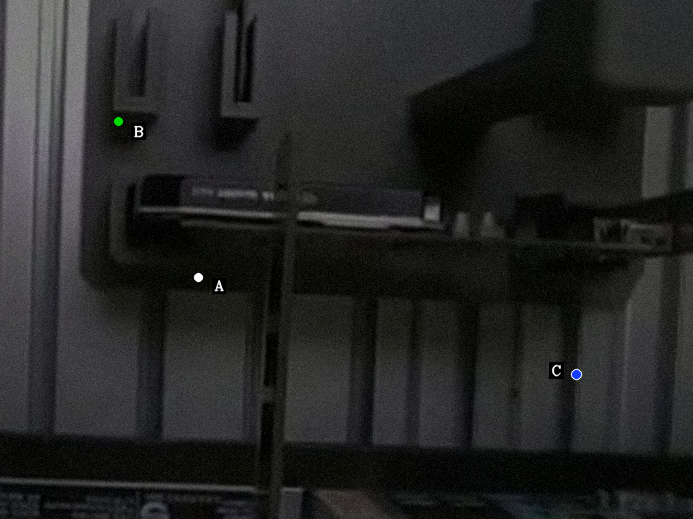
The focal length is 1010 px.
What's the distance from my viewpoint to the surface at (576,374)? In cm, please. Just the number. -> 40.2
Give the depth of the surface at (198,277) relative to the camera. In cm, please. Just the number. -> 36.0
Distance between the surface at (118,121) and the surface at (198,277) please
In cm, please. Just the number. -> 6.2
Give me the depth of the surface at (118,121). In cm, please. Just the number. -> 35.0
